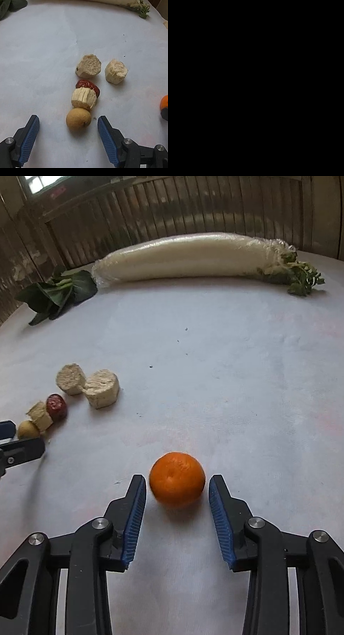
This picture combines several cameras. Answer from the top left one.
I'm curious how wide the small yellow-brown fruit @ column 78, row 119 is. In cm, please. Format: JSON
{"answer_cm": 2.5}
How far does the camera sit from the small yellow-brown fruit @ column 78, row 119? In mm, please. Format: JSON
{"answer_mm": 107}
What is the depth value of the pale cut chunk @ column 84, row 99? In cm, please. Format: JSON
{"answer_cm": 11.3}
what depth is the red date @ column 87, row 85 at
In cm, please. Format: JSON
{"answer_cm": 12.8}
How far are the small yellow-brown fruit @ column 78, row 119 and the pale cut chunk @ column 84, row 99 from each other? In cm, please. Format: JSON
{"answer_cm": 2.0}
